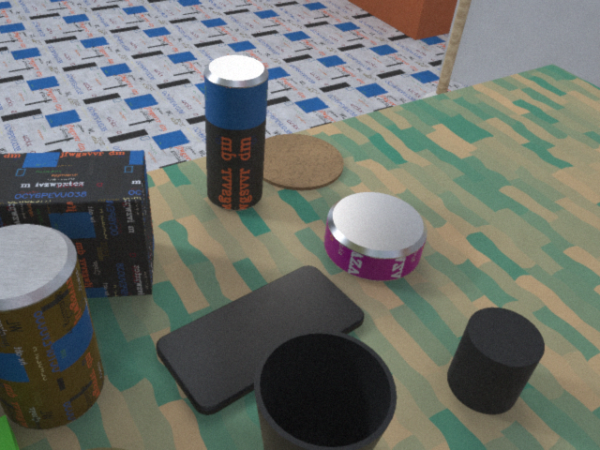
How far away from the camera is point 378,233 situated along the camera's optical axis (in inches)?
19.03

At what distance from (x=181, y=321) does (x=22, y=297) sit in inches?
6.43

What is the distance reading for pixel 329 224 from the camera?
492 millimetres

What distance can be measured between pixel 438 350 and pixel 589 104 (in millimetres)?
489

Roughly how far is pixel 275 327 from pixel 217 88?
0.635 feet

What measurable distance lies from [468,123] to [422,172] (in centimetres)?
13.0

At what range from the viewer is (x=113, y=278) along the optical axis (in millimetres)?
439

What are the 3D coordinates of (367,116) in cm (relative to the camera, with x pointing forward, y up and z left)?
(69.9, 12.9, -8.0)

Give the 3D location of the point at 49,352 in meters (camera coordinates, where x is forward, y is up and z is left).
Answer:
(0.318, -0.071, 0.140)

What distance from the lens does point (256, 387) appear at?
11.85 inches

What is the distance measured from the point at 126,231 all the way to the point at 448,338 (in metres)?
0.255

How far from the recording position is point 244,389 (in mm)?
392

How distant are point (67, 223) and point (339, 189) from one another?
0.905ft

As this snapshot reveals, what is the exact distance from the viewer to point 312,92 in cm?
252.2

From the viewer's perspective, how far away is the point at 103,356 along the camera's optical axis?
0.410m

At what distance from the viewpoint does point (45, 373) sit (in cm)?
32.7

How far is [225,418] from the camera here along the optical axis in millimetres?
382

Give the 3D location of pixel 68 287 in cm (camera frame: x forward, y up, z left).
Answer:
(30.9, -3.4, 12.5)
